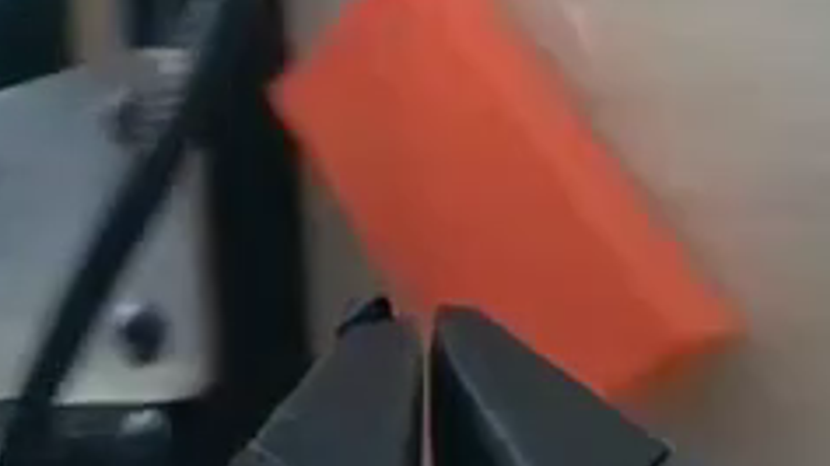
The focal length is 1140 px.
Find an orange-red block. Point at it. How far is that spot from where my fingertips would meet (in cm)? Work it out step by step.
Where the fingertips would meet: pixel (427, 352), depth ≈ 11.0 cm
Orange-red block: pixel (506, 218), depth ≈ 13.3 cm
Ahead = object depth − fingertip depth = 13.3 − 11.0 = 2.3 cm
Right of the fingertips ≈ 1.1 cm
Down from the fingertips ≈ -1.1 cm
Distance = √(ahead² + right² + down²) = √(2.3² + 1.1² + (-1.1)²) = 2.8 cm
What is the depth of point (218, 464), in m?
0.161
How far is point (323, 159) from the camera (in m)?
0.148
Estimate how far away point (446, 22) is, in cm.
14.1
